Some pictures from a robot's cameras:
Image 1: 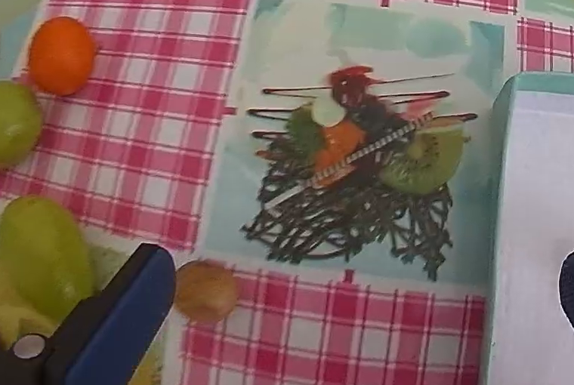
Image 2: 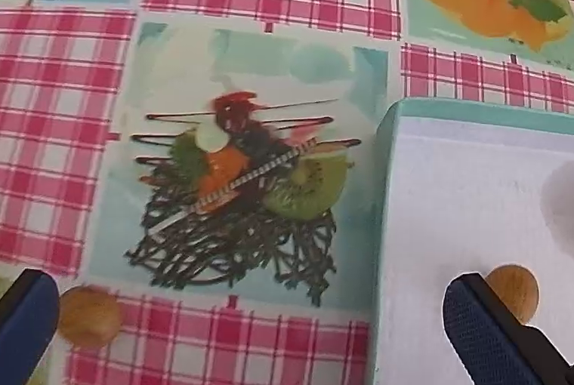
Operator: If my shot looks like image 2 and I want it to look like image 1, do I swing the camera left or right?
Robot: left
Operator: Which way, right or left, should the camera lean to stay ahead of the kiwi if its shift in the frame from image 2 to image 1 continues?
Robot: right
